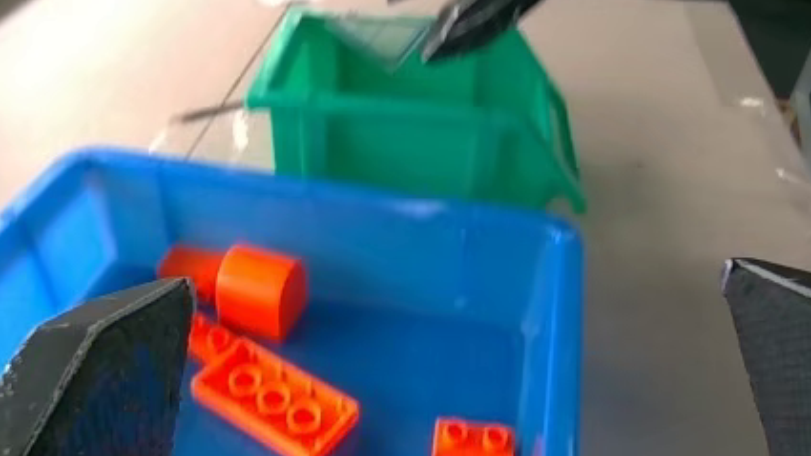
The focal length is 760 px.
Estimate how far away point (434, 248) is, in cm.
31.6
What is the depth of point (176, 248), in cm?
34.3
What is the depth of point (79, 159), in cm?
32.0
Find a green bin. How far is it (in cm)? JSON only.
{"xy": [466, 126], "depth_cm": 34.2}
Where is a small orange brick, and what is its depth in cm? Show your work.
Pixel: (466, 445)
Endpoints: (433, 441), (514, 451)
Span in pixels = √((514 − 433)² + (451 − 441)²) = 82 px
Actual span ≈ 2.9 cm
Depth = focal length × actual span / span in pixels = 760 × 2.9 / 82 = 26.9 cm
